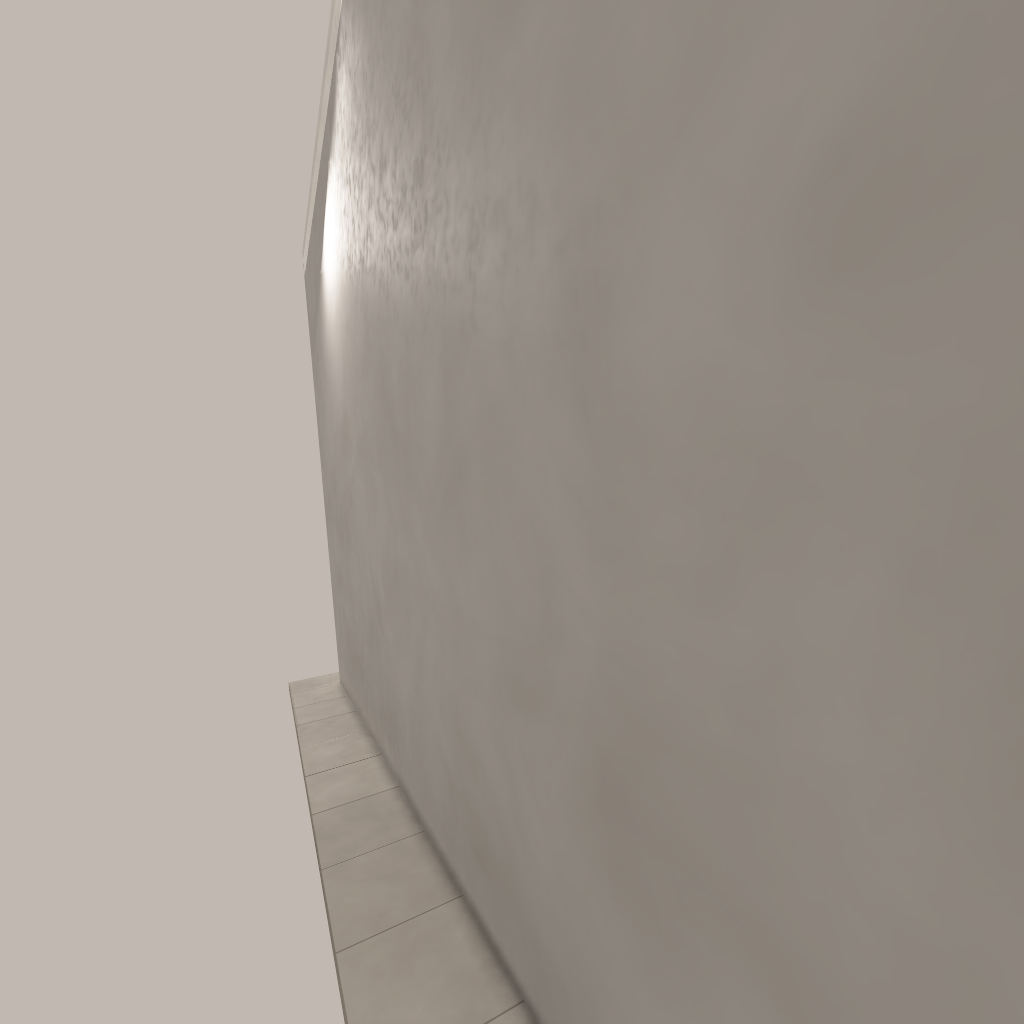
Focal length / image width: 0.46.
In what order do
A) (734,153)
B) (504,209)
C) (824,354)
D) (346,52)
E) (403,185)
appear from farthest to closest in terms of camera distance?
(346,52) > (403,185) > (504,209) > (734,153) > (824,354)

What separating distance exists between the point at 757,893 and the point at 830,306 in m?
0.463

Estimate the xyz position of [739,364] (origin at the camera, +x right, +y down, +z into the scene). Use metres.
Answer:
(0.180, -0.117, 0.388)

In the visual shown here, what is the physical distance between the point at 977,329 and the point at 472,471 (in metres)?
0.708

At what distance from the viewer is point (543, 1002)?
79.3cm

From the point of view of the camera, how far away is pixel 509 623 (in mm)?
801

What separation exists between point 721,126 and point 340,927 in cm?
149.5

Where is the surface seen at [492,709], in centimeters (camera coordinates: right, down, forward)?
(-3.5, 35.9, 89.2)

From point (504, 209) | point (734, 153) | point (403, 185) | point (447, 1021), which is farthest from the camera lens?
point (403, 185)

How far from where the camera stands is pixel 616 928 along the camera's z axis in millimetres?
596

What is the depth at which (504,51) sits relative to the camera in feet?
2.225

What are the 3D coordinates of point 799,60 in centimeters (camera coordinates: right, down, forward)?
(19.4, -30.4, 33.1)

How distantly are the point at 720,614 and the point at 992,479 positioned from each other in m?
0.208

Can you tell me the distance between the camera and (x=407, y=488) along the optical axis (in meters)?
1.296

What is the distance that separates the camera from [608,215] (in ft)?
1.682

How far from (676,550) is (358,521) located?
172.9 cm

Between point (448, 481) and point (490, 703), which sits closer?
point (490, 703)

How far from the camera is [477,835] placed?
101.3cm

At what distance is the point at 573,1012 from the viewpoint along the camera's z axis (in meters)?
0.707

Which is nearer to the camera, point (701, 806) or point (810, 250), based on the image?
point (810, 250)

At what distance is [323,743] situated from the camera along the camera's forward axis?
210.1 centimetres

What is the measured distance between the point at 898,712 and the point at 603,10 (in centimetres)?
67.7

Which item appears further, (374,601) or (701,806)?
(374,601)
